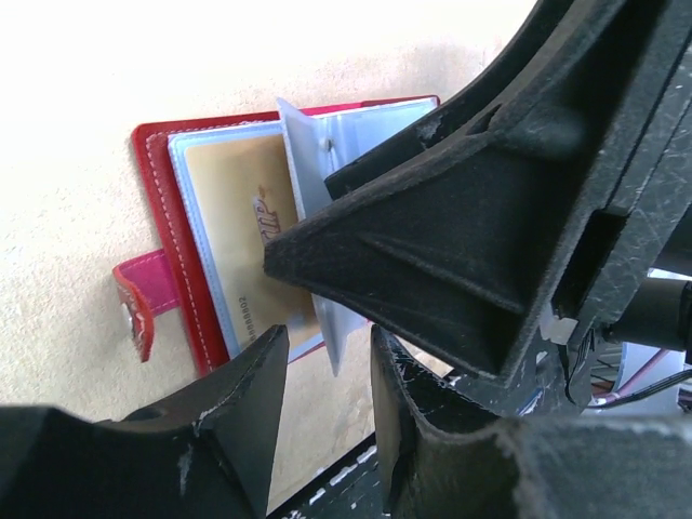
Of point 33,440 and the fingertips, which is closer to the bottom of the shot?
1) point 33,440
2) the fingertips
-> 1
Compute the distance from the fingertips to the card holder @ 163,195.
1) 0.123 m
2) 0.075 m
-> 2
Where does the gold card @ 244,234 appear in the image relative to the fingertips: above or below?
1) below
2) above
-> 2
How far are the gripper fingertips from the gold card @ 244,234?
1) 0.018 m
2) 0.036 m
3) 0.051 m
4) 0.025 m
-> 3
